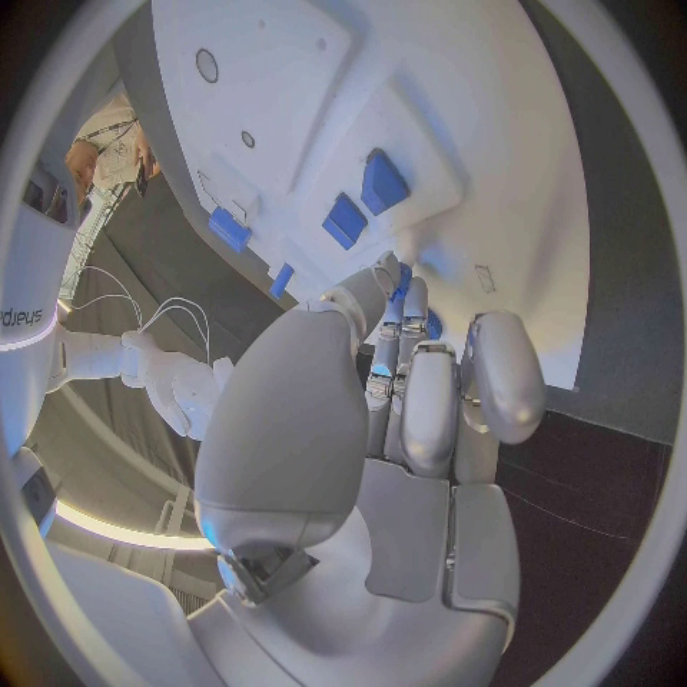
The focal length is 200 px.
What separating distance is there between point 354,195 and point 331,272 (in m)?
0.114

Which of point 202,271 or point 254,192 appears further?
point 202,271

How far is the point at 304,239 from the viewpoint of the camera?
0.185 metres

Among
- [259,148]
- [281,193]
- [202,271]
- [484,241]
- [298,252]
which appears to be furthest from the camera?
[202,271]

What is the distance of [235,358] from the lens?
1.086 m

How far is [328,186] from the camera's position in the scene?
0.348 ft

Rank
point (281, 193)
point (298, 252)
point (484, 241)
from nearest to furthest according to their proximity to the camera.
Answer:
point (484, 241) < point (281, 193) < point (298, 252)

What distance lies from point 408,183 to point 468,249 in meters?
0.045

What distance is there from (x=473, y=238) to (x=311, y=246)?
0.152 meters

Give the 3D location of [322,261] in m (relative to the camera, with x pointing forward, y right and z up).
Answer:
(0.200, -0.026, 0.073)

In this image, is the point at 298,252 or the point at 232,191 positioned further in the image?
the point at 298,252

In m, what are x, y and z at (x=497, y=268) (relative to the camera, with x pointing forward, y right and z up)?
(0.086, 0.084, 0.035)

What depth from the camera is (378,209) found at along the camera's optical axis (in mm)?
79

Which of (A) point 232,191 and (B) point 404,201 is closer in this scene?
(B) point 404,201

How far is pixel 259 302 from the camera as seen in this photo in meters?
1.066

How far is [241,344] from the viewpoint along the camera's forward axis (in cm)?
109.9

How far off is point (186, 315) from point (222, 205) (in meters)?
1.089

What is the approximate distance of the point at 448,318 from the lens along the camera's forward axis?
0.151m

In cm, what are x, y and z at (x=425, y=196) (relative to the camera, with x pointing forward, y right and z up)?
(7.6, 3.7, 5.6)

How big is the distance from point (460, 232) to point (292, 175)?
0.108 meters

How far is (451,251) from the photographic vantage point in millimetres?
99

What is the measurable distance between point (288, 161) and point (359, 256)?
0.085 meters

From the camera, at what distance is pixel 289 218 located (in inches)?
6.54
